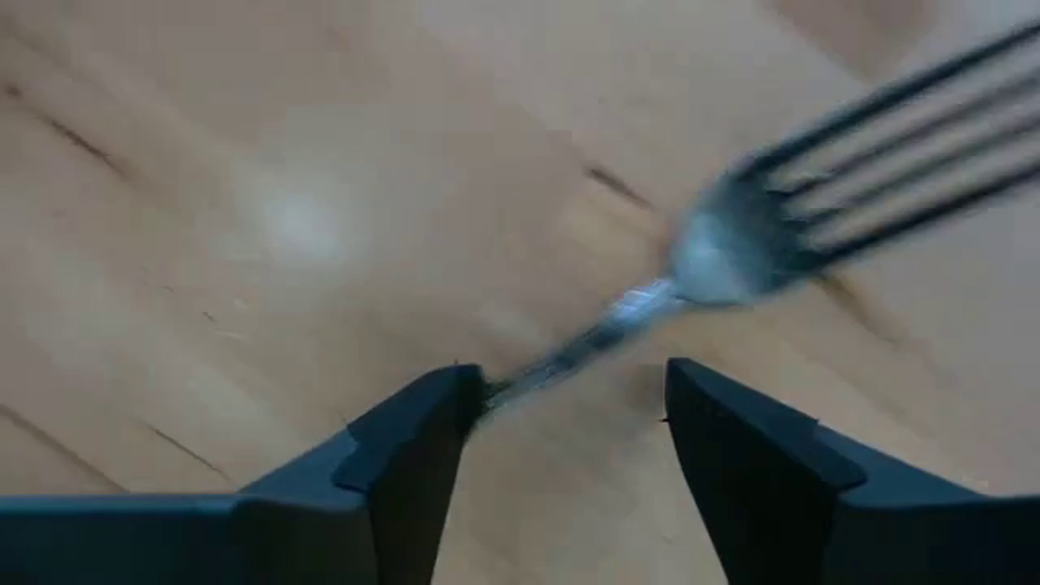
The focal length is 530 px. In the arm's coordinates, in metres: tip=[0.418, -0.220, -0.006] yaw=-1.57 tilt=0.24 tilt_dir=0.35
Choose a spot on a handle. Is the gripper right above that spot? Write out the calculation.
Handle: at (545, 361)
Going straight down, the gripper lands at: (571, 381)
Gap right in the image ≈ -0.006 m
Gap up in the image ≈ 0.004 m
Image right, in the arm's axes = (cos(yaw), sin(yaw)) = (cos(-1.57), sin(-1.57)) = (0.001, -1.000)
Image up, in the arm's axes = (-sin(yaw), cos(yaw)) = (1.000, 0.001)
Move = gap right × image right + gap up × image up = -0.006 × (0.001, -1.000) + 0.004 × (1.000, 0.001) = (0.004, 0.006) m
Target = tip + move = (0.418, -0.220) + (0.004, 0.006) = (0.422, -0.214) m
Distance to move = √(0.004² + 0.006²) = 0.007 m
Lined up (within 0.02 m)? 0.007 < 0.02, so yes
